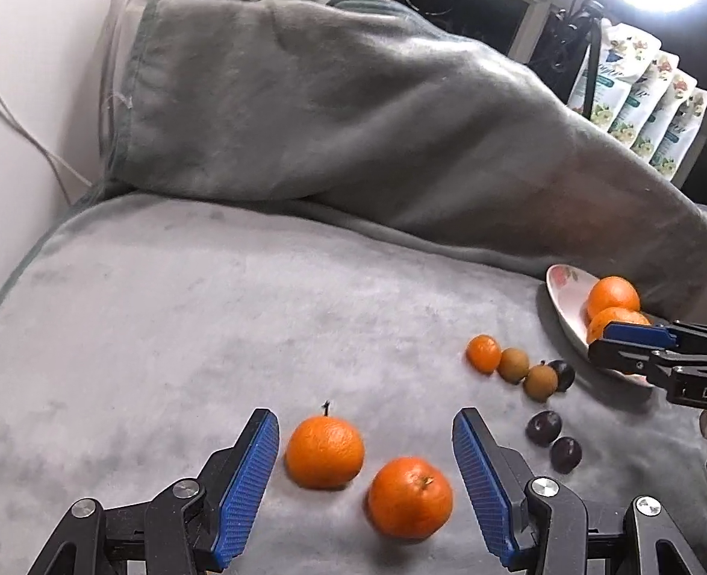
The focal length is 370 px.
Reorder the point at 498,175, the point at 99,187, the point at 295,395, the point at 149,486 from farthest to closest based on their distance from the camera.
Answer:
1. the point at 498,175
2. the point at 99,187
3. the point at 295,395
4. the point at 149,486

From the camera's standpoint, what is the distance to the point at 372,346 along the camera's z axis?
245mm

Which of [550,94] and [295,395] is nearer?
[295,395]

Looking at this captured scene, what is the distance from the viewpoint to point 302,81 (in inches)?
10.68

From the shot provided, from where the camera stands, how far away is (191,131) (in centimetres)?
28.4

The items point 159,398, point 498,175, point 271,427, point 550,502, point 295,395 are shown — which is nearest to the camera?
point 550,502

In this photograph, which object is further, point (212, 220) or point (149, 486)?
point (212, 220)

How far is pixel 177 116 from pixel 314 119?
0.12m

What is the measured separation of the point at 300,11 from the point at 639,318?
38.9cm

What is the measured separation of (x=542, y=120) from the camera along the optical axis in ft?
0.96

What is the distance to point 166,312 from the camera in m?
0.22

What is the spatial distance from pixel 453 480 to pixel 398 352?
0.10m

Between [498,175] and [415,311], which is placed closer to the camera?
[415,311]

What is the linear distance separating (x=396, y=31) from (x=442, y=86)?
0.204 ft

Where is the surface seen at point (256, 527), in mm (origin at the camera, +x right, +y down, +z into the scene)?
(-45, 105, 135)

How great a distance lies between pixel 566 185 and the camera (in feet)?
1.07

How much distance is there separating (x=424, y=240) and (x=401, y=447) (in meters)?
0.24

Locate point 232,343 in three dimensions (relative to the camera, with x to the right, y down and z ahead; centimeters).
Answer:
(-7.3, 3.3, 21.4)

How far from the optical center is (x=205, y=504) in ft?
0.22

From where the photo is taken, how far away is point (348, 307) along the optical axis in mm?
269

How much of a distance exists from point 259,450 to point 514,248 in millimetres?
371

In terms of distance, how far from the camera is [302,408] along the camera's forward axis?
194 millimetres

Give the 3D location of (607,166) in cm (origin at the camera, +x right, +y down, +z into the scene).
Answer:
(27.2, -13.8, 31.7)
